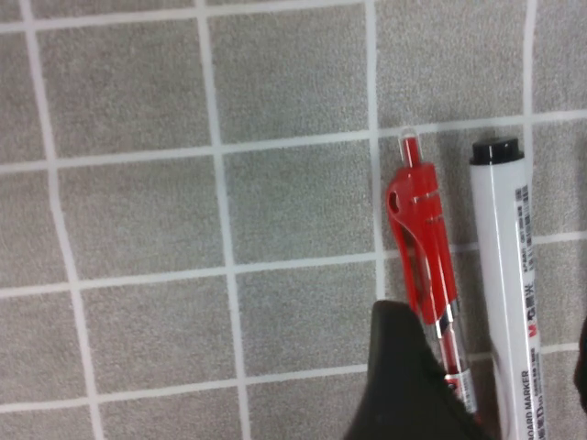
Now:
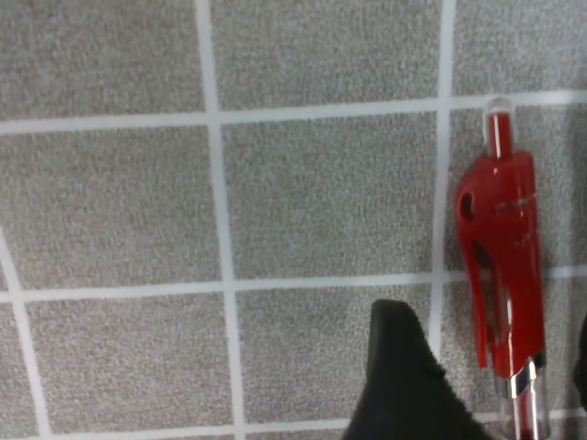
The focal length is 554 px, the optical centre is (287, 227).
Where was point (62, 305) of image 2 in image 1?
[108, 290]
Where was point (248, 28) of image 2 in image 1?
[239, 89]
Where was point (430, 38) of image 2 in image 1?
[361, 91]
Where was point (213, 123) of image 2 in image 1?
[217, 153]
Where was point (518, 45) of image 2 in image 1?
[419, 93]
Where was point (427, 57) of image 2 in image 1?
[360, 103]
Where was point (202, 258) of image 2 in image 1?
[210, 250]
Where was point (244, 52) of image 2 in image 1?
[237, 105]
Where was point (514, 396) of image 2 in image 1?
[439, 337]
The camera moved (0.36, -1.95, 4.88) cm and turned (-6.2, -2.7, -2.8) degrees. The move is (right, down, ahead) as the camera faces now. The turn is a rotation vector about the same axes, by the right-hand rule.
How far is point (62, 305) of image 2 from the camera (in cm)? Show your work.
Match in image 1: (108, 290)
Lens distortion: small
Corrected for the turn = (108, 290) rotated by (6.2, 2.7, 2.8) degrees = (136, 221)
Parallax in y = 221 - 305 = -84 px
Pixels from centre = 221 - 227 = -6 px
Depth = (focal length * move down - pixels from centre * move ahead) / parallax = (554 * (-1.95) - (-6) * 4.88) / (-84) = (-1080.3 - (-29.28)) / (-84) = -1051.02 / (-84) = 12.5 cm
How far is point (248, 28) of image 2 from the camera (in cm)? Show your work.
Match in image 1: (239, 89)
Lens distortion: small
Corrected for the turn = (239, 89) rotated by (6.2, 2.7, 2.8) degrees = (273, 22)
Parallax in x = 273 - 248 = 25 px
Pixels from centre = 273 - 287 = -14 px
Depth = (focal length * move right - pixels from centre * move ahead) / parallax = (554 * 0.36 - (-14) * 4.88) / 25 = (199.44 - (-68.32)) / 25 = 267.76 / 25 = 10.7 cm
